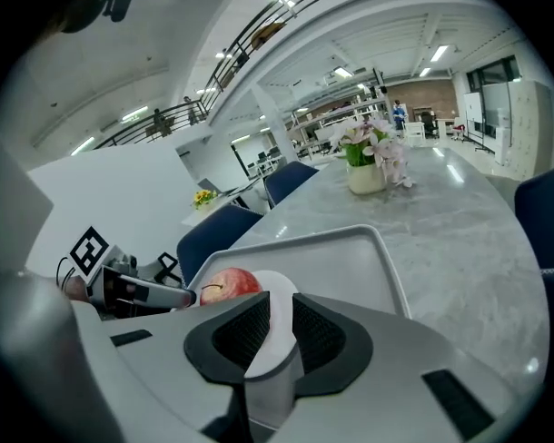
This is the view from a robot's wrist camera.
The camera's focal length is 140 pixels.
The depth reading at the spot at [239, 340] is 64 millimeters.
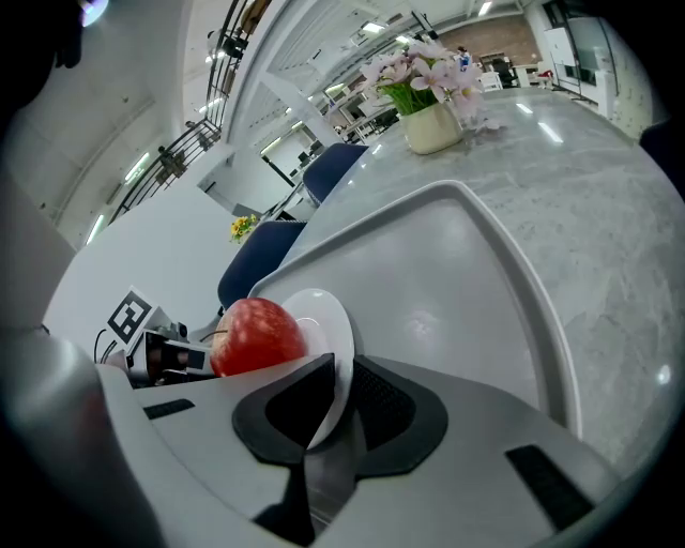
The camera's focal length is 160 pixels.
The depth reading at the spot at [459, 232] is 114 millimeters.
